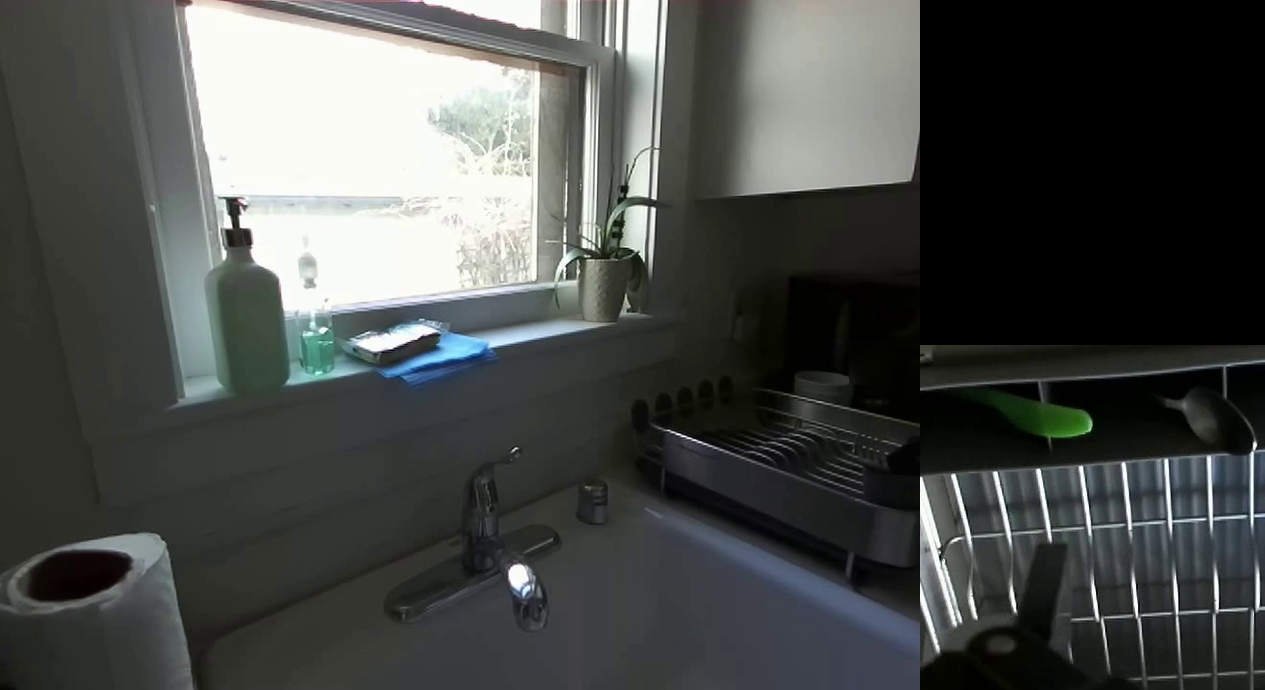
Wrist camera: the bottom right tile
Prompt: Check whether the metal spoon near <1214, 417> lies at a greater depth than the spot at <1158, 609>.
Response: nope

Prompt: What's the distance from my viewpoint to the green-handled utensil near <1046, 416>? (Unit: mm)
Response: ~383 millimetres

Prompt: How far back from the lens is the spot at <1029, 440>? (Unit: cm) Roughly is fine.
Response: ~41 centimetres

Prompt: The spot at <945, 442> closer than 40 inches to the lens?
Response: yep

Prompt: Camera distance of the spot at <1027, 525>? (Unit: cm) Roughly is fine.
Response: ~56 centimetres

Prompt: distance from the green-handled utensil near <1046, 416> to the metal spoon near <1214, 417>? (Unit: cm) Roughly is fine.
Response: ~9 centimetres

